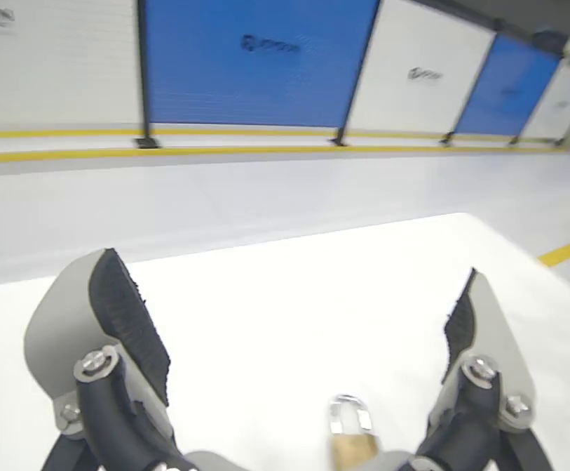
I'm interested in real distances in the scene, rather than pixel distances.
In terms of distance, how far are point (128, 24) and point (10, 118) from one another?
0.742m

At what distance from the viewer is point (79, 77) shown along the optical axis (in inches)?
68.71

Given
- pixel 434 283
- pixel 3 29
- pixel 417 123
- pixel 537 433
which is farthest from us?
pixel 417 123

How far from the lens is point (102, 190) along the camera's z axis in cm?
160.2

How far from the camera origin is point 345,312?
0.441 metres

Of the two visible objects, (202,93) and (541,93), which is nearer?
(202,93)

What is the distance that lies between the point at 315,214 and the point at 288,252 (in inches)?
51.90

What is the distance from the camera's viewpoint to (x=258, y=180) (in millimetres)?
1963

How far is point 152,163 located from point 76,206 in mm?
487

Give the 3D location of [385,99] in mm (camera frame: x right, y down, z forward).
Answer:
(822, -1108, 2742)

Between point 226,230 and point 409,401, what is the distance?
1.299 meters

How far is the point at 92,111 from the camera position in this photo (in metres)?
1.862

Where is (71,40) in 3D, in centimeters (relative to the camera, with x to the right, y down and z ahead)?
(-99.6, -91.1, 164.2)

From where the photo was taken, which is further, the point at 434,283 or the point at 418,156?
the point at 418,156

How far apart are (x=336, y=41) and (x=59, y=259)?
6.733 feet

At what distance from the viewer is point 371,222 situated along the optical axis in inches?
73.93

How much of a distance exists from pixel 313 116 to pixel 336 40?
503 millimetres

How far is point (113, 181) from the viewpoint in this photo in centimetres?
167.5

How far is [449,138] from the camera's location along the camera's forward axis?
3.393 meters

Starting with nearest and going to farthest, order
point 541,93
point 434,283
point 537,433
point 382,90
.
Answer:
point 537,433, point 434,283, point 382,90, point 541,93

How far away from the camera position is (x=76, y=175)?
1651mm

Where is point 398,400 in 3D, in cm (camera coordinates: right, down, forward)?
(12.4, 18.1, 34.5)

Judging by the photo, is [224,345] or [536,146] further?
[536,146]
